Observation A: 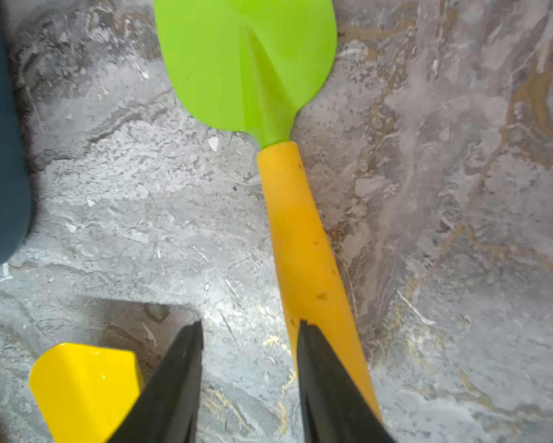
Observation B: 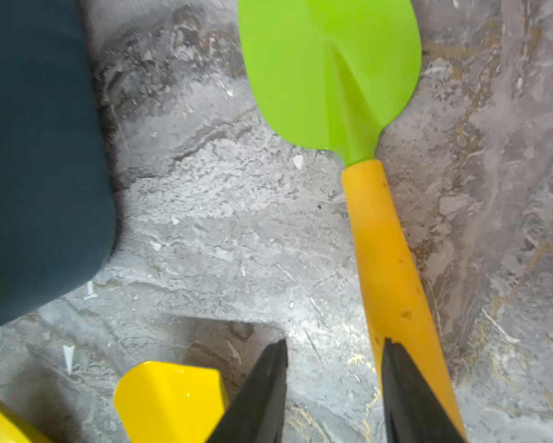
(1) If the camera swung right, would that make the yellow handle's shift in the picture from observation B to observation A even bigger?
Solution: Yes.
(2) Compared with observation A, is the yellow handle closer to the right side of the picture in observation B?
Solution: Yes.
